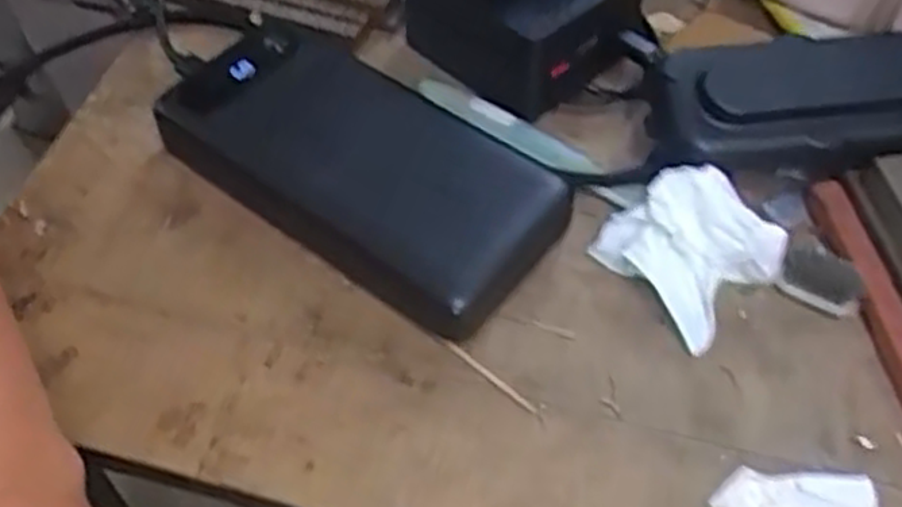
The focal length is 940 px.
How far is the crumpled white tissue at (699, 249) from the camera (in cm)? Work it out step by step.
Edge pixels: (658, 174), (772, 283)
Physical size ≈ 5.4 cm
Size in pixels = √((772 - 658)² + (283 - 174)²) = 158 px
Depth = focal length · physical size / size in pixels = 940 · 5.4 / 158 = 32.1 cm
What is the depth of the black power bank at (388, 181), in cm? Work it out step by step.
Edge pixels: (206, 62), (525, 276)
Physical size ≈ 14.5 cm
Size in pixels = √((525 - 206)² + (276 - 62)²) = 384 px
Depth = focal length · physical size / size in pixels = 940 · 14.5 / 384 = 35.5 cm
